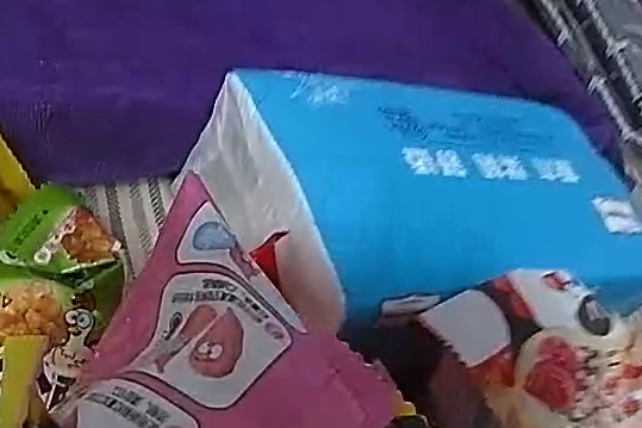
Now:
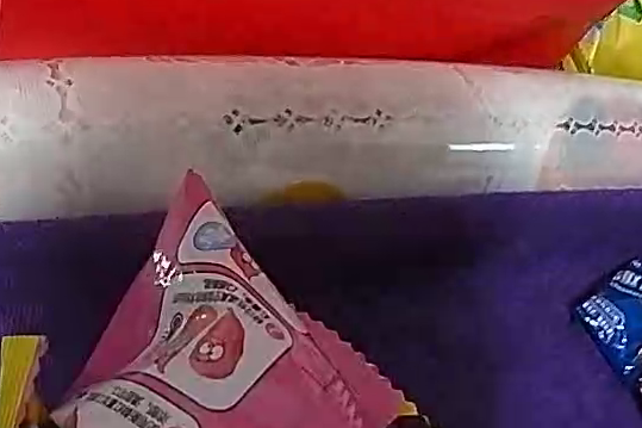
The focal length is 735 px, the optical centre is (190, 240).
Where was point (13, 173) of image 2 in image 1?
out of view
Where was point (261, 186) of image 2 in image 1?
out of view
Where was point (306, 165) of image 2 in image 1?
out of view
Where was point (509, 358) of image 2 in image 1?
out of view
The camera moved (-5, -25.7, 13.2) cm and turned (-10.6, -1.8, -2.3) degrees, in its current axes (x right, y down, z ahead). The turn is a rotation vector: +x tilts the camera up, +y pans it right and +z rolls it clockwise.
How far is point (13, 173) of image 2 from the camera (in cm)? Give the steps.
In image 1: out of view, so can't triangulate
Depth by eye ≈ 15.2 cm
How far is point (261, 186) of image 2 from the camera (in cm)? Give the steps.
In image 1: out of view, so can't triangulate
Depth by eye ≈ 17.4 cm
